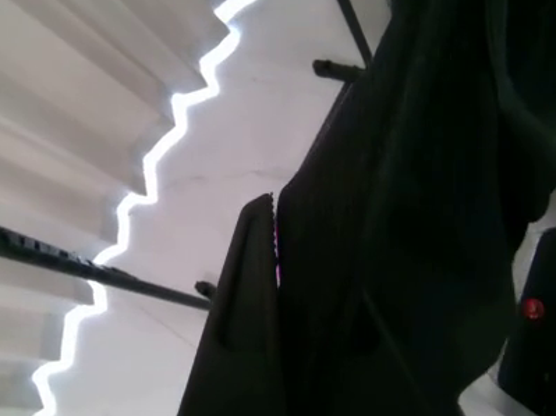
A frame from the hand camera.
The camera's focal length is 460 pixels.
Estimate the camera's range to pixel [14, 6]. Give it in feet. Tell me briefly. Around 3.5 ft.
Compute the depth of pixel [219, 9] in camera coordinates. Give it in feet. Tell me briefly. I'd say 5.2 ft.
How much distance separates the camera from pixel [248, 146] in feet? Tell me briefly. Somewhere near 4.5 ft.
I want to know how far pixel [194, 155] is from the camera. Give it in feet. Tell me briefly. Roughly 4.7 ft.
Range to pixel [137, 120] in feet? Tell me briefly. 5.0 ft from the camera.
What depth does the camera see pixel [250, 117] at in feet? Tell me briefly. It's roughly 4.6 ft from the lens.
How far do you reckon pixel [14, 6] is from pixel [248, 146] in feet? Tell me briefly. Somewhere around 2.3 ft.
Is pixel [81, 301] more distant from the camera than 2 ft? Yes
